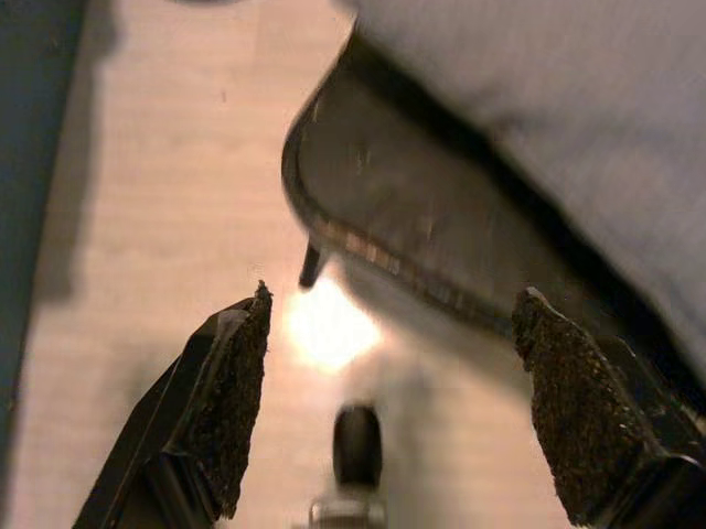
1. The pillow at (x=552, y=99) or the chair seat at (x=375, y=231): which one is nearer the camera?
The pillow.
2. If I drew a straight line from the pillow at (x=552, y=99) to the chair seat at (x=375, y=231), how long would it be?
4.9 inches.
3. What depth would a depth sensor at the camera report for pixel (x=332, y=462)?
25.1 inches.
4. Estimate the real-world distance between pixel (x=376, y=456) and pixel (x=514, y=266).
16.7 inches.
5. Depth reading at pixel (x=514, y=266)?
10.8 inches.
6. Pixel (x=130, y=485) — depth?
2.6 inches.
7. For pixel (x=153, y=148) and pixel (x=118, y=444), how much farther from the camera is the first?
27.0 inches.
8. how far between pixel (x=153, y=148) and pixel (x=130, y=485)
31.1 inches.
